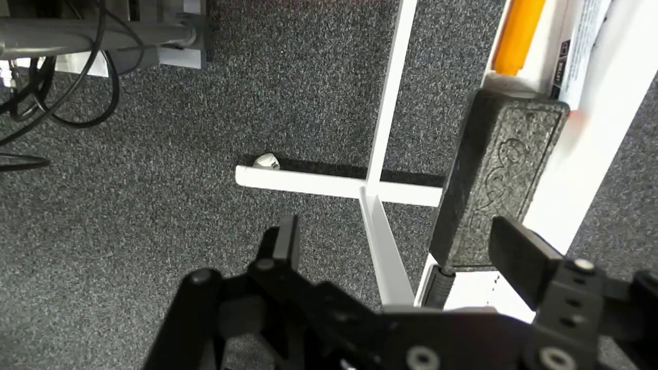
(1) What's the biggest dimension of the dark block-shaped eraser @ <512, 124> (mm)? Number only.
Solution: 124
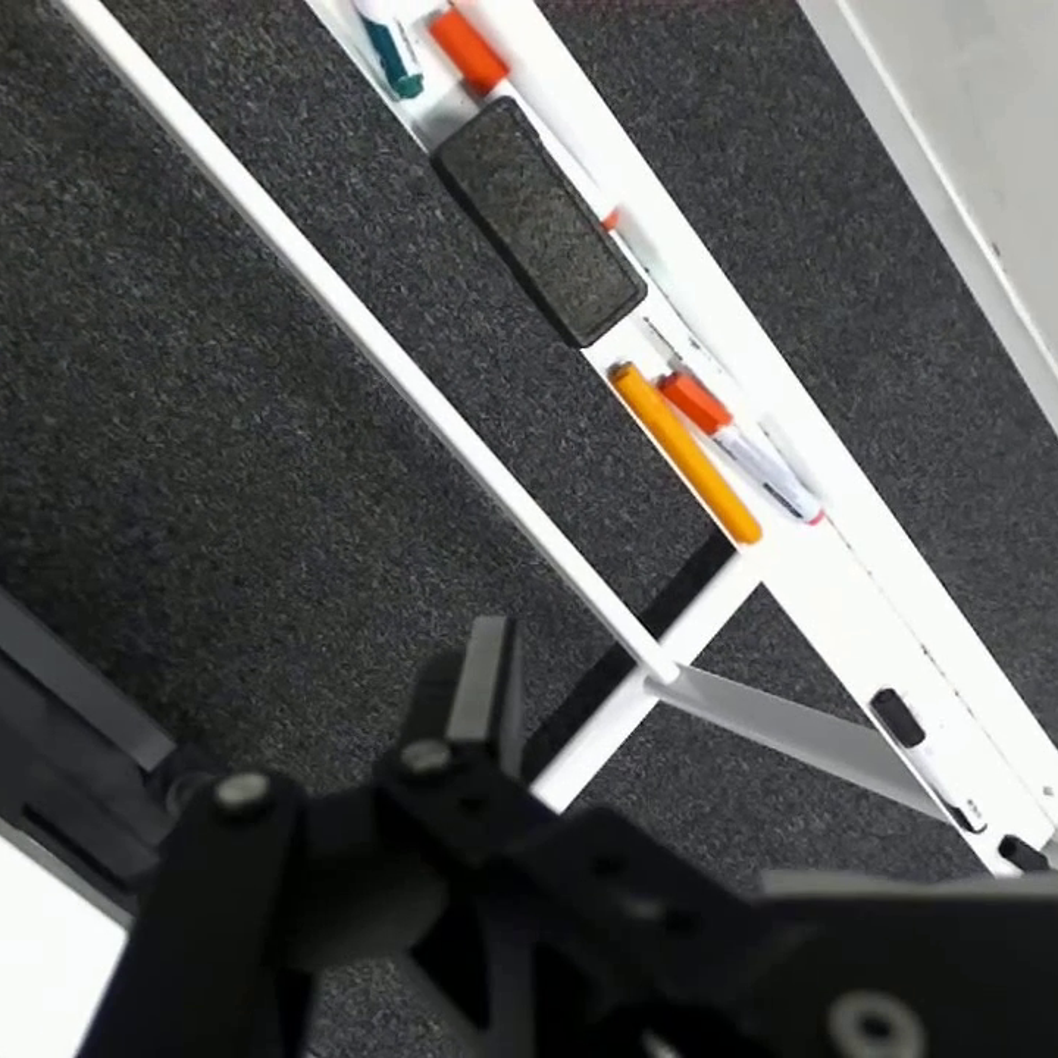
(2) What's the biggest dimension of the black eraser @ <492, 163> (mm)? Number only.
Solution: 124
